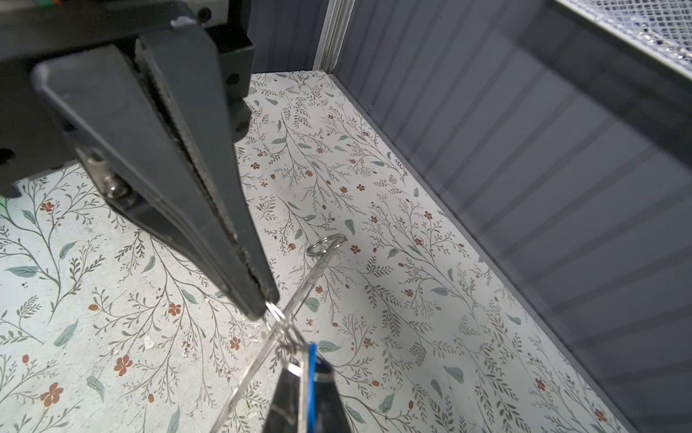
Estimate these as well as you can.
Query: distance from camera to the blue-tagged key at [311, 395]?
A. 2.2 centimeters B. 4.1 centimeters C. 7.6 centimeters
Result: C. 7.6 centimeters
Query: Depth estimate for point [610, 298], please.
A. 30.5 centimeters B. 11.2 centimeters C. 18.5 centimeters D. 50.3 centimeters
Result: D. 50.3 centimeters
Query: What's the depth of point [318, 312] in this frame?
A. 90.5 centimeters B. 41.9 centimeters C. 19.4 centimeters D. 9.0 centimeters
Result: B. 41.9 centimeters
Query: 20 centimeters — is point [633, 122] closer than that to the camera?
A. No B. Yes
Result: A. No
Query: How far into the scene is point [272, 294], counting from the camera?
A. 8.6 centimeters B. 4.7 centimeters
Result: A. 8.6 centimeters
